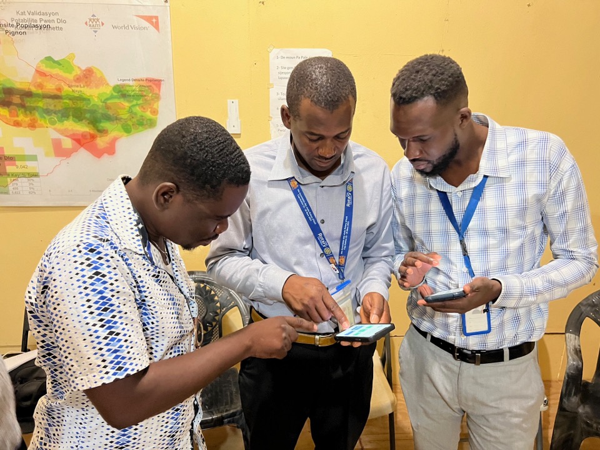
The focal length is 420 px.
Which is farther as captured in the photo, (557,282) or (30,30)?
(30,30)

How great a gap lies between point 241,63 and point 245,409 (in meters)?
1.83

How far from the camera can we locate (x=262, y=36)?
237cm

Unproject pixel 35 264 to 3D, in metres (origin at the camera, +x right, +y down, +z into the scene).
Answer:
(-1.69, 0.25, 2.68)

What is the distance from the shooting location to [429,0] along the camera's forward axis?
2352 millimetres

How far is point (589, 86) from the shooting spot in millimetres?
2510

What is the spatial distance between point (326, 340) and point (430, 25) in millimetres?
1913

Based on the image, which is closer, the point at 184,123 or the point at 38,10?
the point at 184,123

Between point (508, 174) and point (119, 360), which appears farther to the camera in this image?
point (508, 174)

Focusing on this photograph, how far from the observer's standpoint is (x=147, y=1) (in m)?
2.30

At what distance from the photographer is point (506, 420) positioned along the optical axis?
1503mm

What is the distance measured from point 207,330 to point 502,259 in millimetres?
1617

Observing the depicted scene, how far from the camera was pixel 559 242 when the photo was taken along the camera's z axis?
1.46 meters

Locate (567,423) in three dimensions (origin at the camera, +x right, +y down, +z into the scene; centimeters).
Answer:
(126, 93, 197)

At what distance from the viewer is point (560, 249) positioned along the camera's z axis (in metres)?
1.47

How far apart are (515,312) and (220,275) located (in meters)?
1.05

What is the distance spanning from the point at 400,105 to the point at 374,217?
0.42m

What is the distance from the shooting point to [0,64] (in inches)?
92.4

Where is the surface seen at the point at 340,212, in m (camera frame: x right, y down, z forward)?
(0.15, -0.05, 1.52)

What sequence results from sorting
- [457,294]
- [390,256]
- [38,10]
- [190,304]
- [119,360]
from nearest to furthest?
[119,360] → [190,304] → [457,294] → [390,256] → [38,10]

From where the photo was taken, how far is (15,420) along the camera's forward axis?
0.97 metres

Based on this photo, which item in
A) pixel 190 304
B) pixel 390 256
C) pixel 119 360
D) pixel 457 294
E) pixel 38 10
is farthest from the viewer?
pixel 38 10

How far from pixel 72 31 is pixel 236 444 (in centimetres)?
256
